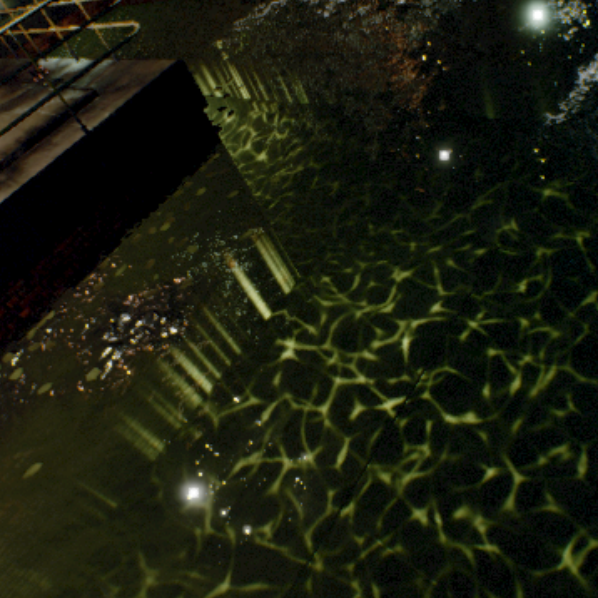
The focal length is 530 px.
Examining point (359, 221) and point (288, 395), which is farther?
point (359, 221)

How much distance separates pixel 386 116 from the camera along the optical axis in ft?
37.8

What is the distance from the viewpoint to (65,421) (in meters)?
6.94

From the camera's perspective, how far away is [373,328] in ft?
29.5

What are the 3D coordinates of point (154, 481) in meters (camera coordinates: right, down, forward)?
(-2.04, 2.52, 8.09)

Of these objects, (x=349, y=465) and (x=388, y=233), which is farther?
(x=388, y=233)

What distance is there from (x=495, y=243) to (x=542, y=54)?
3.26 m

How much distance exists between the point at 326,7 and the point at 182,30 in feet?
18.0

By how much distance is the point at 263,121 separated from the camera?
14185 millimetres

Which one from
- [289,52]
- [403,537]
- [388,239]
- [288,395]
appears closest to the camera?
[403,537]

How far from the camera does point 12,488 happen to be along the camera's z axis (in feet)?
22.1

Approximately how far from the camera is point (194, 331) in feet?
26.2

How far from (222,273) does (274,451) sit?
8.91ft

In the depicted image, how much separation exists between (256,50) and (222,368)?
8.37m

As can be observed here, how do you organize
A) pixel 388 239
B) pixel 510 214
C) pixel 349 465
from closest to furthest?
pixel 349 465
pixel 510 214
pixel 388 239

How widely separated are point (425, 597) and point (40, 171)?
648 cm

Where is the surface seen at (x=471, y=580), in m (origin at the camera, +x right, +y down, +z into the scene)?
(1.98, 3.15, 6.66)

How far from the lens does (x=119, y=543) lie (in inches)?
310

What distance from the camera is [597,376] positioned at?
759 cm

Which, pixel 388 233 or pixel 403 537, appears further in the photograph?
pixel 388 233

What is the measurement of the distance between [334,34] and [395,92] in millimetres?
1838

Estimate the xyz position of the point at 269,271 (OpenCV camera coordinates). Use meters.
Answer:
(-0.47, -0.49, 8.75)

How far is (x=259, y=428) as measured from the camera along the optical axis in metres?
8.44
